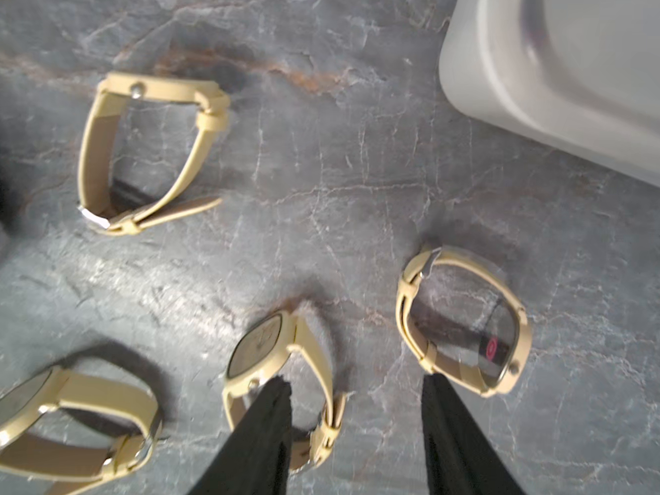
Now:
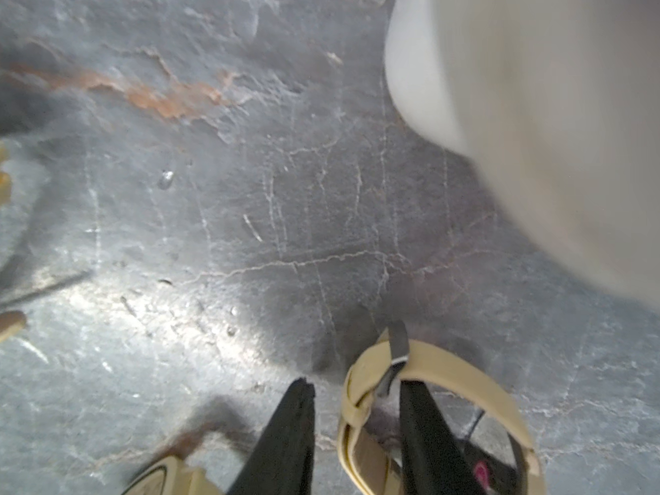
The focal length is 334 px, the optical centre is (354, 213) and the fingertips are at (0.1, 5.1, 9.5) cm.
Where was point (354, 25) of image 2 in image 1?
[421, 43]
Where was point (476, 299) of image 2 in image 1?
[487, 225]
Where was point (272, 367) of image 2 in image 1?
[350, 257]
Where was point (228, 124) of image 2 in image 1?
[342, 97]
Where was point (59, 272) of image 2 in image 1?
[232, 179]
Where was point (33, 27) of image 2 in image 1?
[245, 36]
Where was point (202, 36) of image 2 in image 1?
[335, 45]
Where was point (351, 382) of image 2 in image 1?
[405, 269]
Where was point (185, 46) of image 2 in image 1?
[324, 50]
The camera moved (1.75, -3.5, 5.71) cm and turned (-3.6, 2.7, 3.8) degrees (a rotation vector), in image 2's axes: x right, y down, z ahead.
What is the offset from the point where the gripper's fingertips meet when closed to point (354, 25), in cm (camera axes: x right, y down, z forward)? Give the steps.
Match in image 1: (421, 43)
Lens distortion: small
Without the rotation = (421, 43) rotated by (3.6, -2.7, -3.8) degrees = (394, 13)
Parallax in x = 394 - 354 = 40 px
Pixels from centre = 394 - 354 = 40 px
Depth = (focal length × move right - pixels from centre × move ahead) / parallax = (334 × 1.75 - 40 × 5.71) / 40 = (584.5 - 228.4) / 40 = 356.1 / 40 = 8.9 cm
Right of the camera ≈ 0.0 cm
Down from the camera ≈ -4.7 cm
Offset = (right, down, depth) - fingertips = (0.0, -4.7, 8.9) - (0.1, 5.1, 9.5) = (-0.1, -9.8, -0.6) cm
Between the fingers? no
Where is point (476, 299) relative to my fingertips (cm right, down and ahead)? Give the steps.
Match in image 1: (487, 225)
Lens distortion: small
Without the rotation = (487, 225) rotated by (3.6, -2.7, -3.8) degrees = (469, 196)
Parallax in y = 196 - 299 = -103 px
Pixels from centre = 196 - 213 = -17 px
Depth = (focal length × move down - pixels from centre × move ahead) / parallax = (334 × (-3.5) - (-17) × 5.71) / (-103) = (-1169 - (-97.07)) / (-103) = -1071.93 / (-103) = 10.4 cm
Right of the camera ≈ 3.8 cm
Down from the camera ≈ 2.5 cm
Offset = (right, down, depth) - fingertips = (3.8, 2.5, 10.4) - (0.1, 5.1, 9.5) = (3.7, -2.6, 0.9) cm
Between the fingers? no
